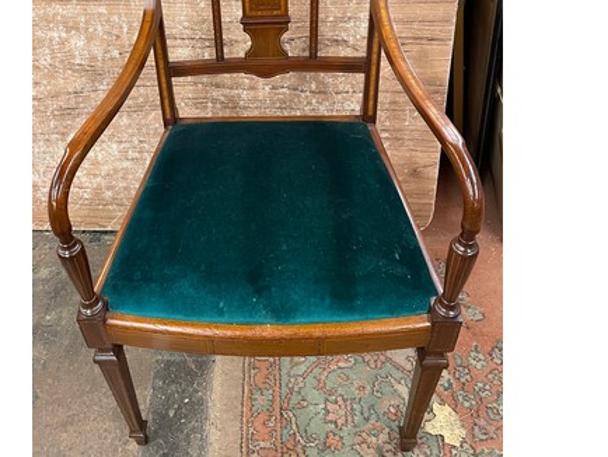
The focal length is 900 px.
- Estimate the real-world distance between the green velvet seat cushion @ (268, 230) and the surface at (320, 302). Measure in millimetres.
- 147 mm
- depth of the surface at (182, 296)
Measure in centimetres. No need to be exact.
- 133 cm
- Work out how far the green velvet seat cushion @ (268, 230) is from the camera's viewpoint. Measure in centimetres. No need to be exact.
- 140 cm
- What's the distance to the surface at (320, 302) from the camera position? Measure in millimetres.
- 1319 mm
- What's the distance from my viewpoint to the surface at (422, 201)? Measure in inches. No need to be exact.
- 78 in
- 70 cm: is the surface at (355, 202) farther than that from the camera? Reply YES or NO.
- YES
